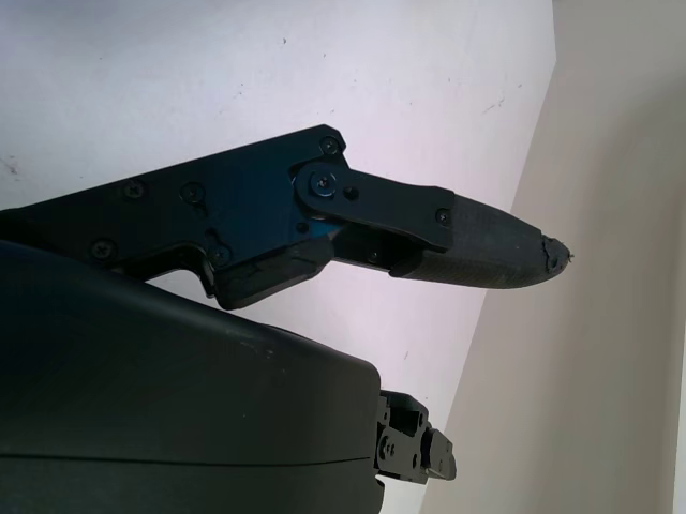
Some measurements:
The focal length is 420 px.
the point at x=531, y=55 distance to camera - 0.589 m
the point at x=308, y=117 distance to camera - 0.246 m
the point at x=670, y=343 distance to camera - 0.594 m
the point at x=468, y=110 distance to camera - 0.437 m
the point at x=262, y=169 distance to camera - 0.080 m
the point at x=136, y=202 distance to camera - 0.070 m
